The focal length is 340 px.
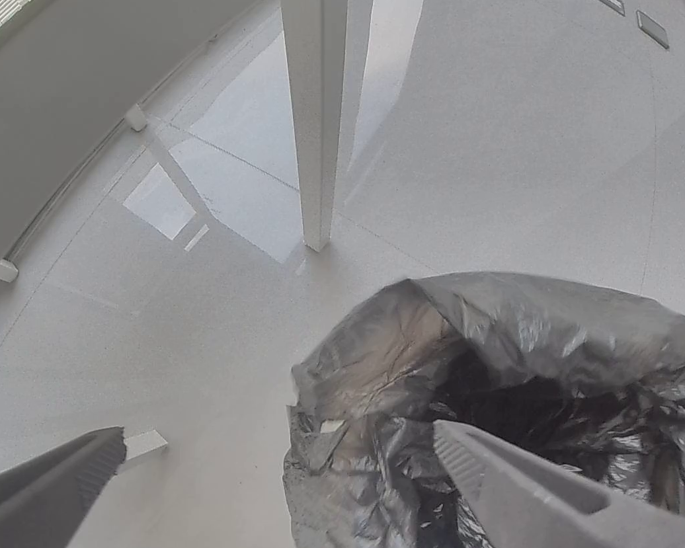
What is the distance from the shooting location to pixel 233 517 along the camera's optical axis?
348mm

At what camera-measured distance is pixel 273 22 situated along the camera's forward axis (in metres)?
0.574

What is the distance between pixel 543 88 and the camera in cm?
57.9

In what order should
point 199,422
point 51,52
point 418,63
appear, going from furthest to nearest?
point 418,63 → point 199,422 → point 51,52

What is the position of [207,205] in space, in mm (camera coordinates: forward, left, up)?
(453, 188, 97)

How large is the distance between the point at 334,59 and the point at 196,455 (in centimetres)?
42.9

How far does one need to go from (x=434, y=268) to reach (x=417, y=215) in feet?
0.252

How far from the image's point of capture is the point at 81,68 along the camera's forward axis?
5.8cm

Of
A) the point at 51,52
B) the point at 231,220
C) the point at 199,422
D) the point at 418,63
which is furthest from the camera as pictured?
the point at 418,63

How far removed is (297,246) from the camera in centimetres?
44.8

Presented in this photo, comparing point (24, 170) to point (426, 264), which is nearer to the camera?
point (24, 170)

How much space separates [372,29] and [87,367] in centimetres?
76.4

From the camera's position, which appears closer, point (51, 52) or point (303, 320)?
point (51, 52)

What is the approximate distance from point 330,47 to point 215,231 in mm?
336

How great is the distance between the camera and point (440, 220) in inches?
18.85

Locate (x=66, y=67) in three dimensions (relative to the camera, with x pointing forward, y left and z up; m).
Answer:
(0.053, 0.061, 0.048)

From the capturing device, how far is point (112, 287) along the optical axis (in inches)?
15.97

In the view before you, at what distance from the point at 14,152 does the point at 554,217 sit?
0.604 m

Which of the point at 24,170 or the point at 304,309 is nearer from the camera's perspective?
the point at 24,170

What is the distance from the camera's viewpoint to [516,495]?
7.2 cm

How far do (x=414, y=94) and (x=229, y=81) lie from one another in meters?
0.318

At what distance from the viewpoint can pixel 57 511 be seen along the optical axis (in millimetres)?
50

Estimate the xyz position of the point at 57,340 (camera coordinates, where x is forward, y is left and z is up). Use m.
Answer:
(0.374, 0.399, -0.101)
